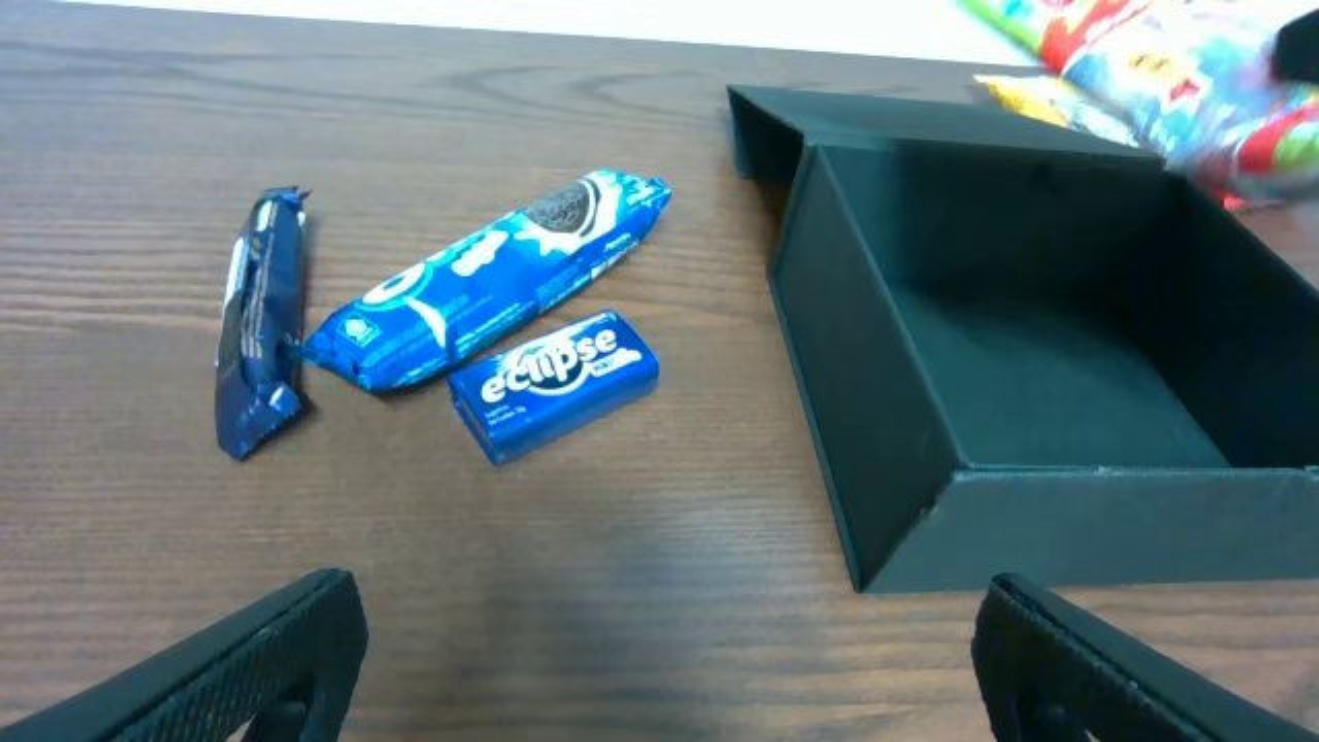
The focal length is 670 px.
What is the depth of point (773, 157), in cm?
43.0
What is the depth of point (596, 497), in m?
0.256
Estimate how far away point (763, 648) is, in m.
0.224
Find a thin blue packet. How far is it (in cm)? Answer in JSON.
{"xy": [491, 281], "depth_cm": 27.9}
